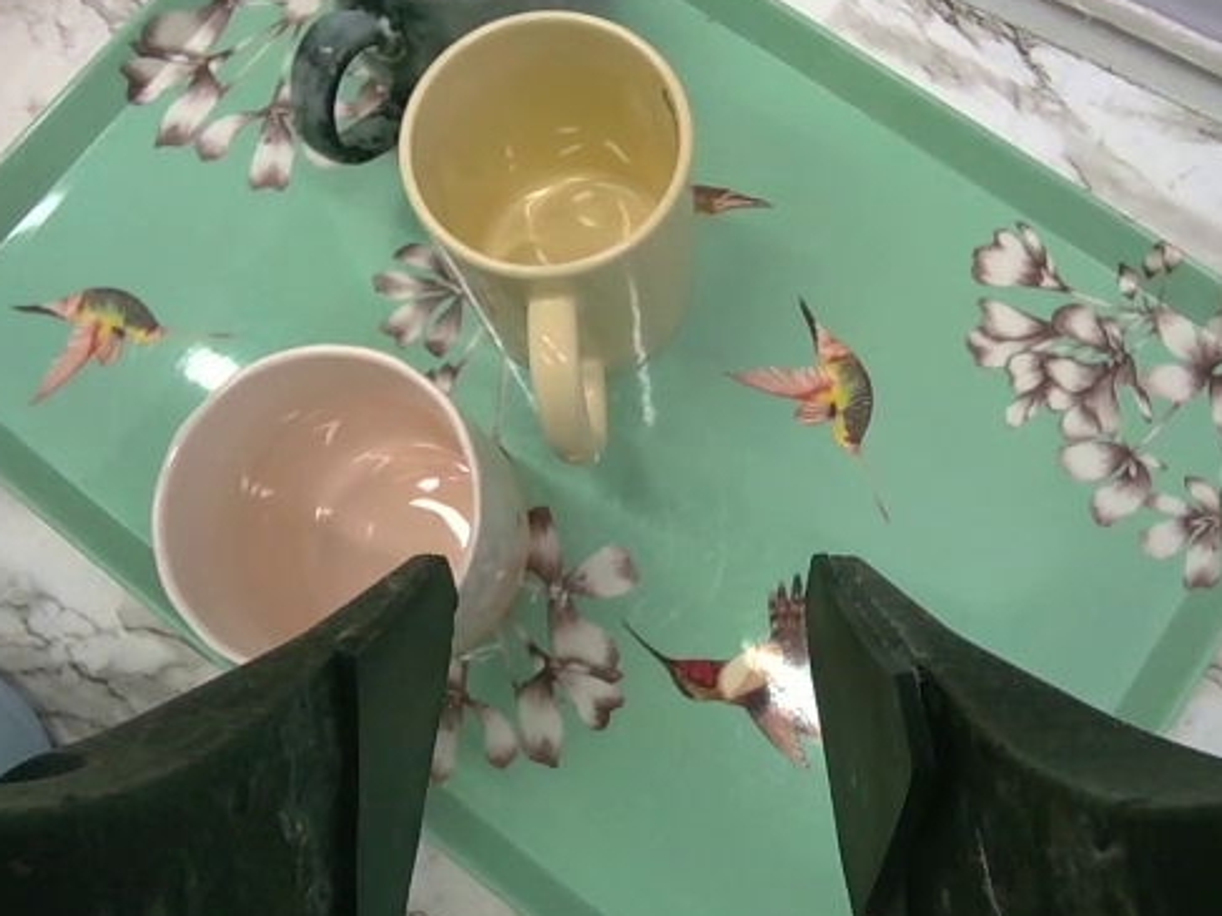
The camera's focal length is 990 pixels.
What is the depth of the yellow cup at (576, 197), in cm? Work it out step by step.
Actual size ≈ 11.4 cm
Opposite edges: (479, 30), (661, 343)
Apparent size = √((661 - 479)² + (343 - 30)²) = 362 px
Distance from the camera = focal length × actual size / apparent size = 990 × 11.4 / 362 = 31.2 cm
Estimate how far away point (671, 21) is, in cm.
38.5
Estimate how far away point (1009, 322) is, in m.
0.354
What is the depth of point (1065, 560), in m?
0.336
